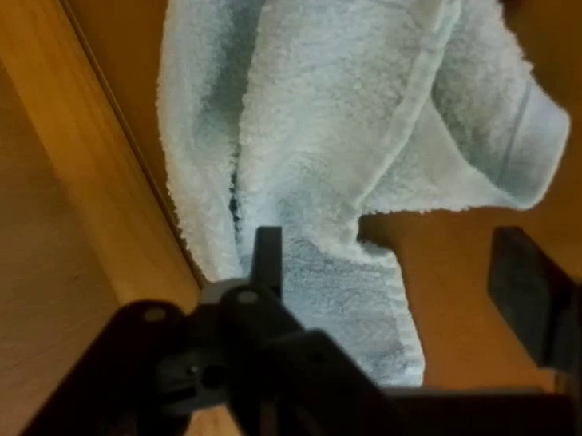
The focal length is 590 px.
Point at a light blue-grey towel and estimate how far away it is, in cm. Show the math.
Position in the image: (327, 74)
Edges: (167, 2), (510, 209)
Apparent span = sqrt((510 - 167)^2 + (209 - 2)^2) = 401 px
Real span: about 12.5 cm
Depth = focal length * real span / apparent span = 590 * 12.5 / 401 = 18.4 cm
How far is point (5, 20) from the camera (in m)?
0.282
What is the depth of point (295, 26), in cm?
17.1
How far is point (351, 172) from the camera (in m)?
0.192
